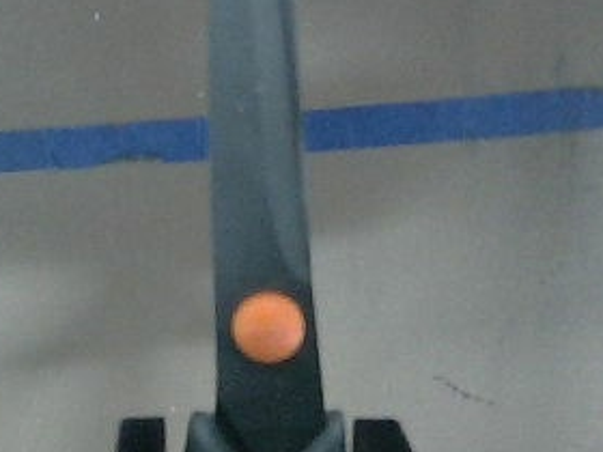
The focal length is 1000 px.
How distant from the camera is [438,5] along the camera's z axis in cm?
23.0

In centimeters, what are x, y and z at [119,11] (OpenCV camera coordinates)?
(-4.1, -4.9, 22.5)

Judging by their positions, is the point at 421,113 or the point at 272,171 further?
the point at 421,113

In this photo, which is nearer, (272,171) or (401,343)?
(272,171)

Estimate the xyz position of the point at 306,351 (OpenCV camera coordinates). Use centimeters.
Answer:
(0.1, 1.8, 14.5)

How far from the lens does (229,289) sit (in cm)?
14.5

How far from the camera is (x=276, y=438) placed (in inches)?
5.73

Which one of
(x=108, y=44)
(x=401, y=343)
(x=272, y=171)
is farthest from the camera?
(x=401, y=343)

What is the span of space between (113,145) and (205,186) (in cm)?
2.4

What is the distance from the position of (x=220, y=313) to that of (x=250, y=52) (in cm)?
3.8

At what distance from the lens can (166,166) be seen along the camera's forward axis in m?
0.233

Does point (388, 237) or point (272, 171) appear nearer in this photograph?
point (272, 171)

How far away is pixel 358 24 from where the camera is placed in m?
0.229

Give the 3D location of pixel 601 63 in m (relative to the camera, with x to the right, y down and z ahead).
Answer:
(0.068, -0.037, 0.236)

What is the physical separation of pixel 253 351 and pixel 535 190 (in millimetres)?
118

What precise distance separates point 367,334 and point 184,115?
6.9 cm

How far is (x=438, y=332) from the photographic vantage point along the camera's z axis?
0.247 meters

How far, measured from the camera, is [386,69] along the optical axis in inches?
9.12

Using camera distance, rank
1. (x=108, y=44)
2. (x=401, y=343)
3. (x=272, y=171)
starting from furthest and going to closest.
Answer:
(x=401, y=343)
(x=108, y=44)
(x=272, y=171)

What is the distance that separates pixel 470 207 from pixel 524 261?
0.062 feet

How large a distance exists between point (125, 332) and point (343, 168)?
6.6 cm

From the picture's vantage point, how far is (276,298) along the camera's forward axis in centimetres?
14.4

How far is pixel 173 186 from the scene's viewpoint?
0.769 ft
